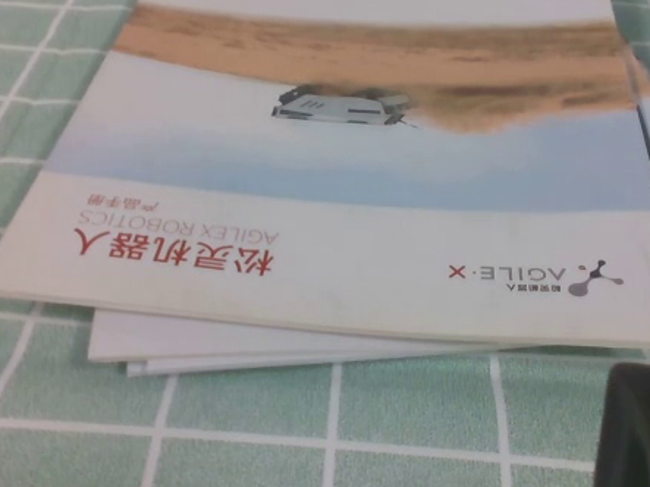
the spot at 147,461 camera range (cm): 26.2
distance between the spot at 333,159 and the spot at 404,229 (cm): 5.2
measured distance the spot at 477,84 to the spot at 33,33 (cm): 22.3
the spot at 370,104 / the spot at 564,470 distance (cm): 18.6
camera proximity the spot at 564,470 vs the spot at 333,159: spot at 564,470
